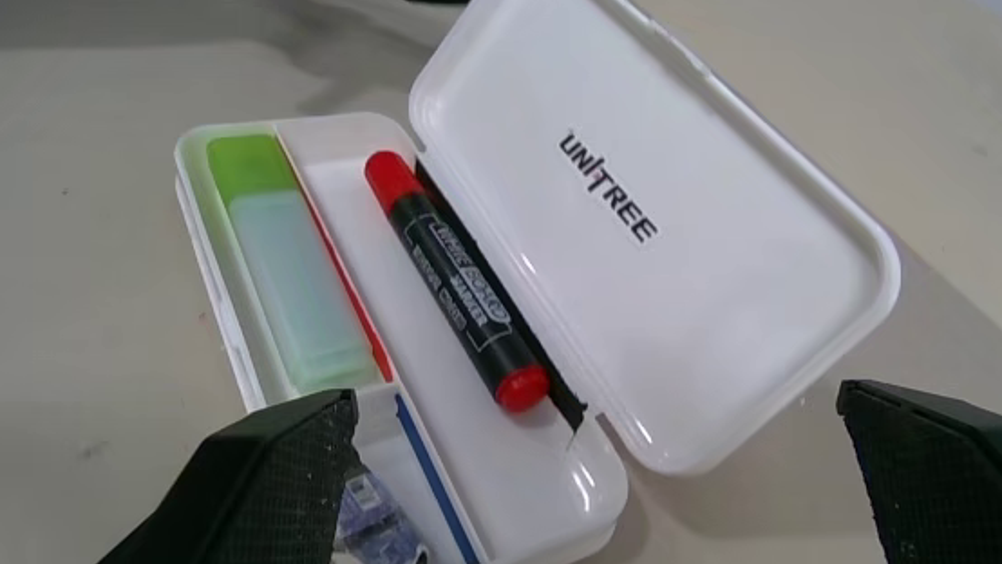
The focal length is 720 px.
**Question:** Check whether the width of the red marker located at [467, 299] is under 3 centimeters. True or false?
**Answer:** true

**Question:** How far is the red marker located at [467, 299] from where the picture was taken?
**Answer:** 23.8 centimeters

